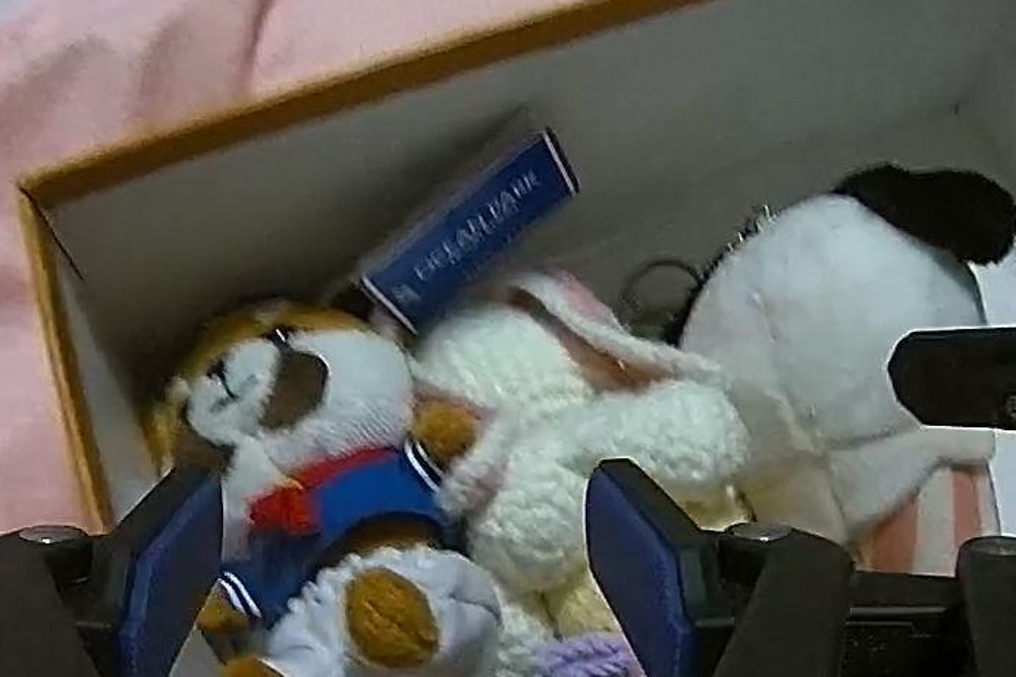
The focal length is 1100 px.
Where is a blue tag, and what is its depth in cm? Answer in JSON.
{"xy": [473, 245], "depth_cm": 28.5}
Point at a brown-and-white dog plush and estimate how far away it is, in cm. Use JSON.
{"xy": [326, 436], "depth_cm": 24.6}
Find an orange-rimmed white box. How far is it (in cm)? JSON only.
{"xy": [554, 47], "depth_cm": 25.3}
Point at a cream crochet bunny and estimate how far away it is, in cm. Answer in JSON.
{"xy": [598, 422], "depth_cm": 23.5}
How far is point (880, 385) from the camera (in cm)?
23.7
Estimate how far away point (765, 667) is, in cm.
7.9
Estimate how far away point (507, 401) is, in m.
0.263
